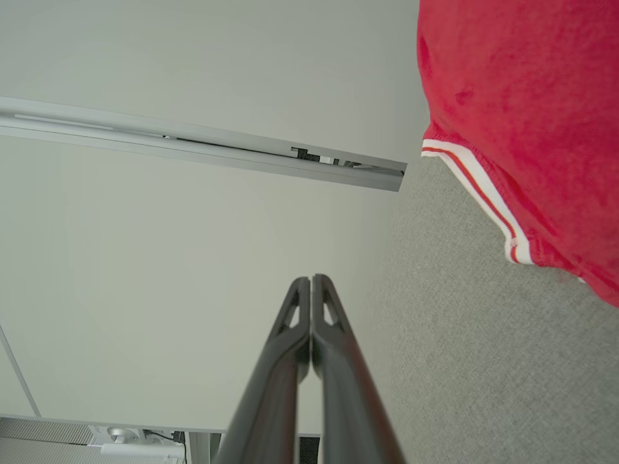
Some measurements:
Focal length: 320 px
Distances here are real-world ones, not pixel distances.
the spot at x=122, y=154 to the spot at x=205, y=238 straight line = 23.8 centimetres.
farthest of the spot at x=209, y=131 and the spot at x=281, y=272 = The spot at x=281, y=272.
proximity winner the spot at x=55, y=227 vs the spot at x=485, y=363 = The spot at x=485, y=363.
distance between the spot at x=55, y=227 and the spot at x=423, y=193 = 80.3 centimetres.
the spot at x=485, y=363 to the spot at x=281, y=272 straight line = 61.5 centimetres.
the spot at x=205, y=238 observed depth = 74.2 centimetres.
extra depth of the spot at x=122, y=154 over the spot at x=423, y=193 = 34.6 centimetres.
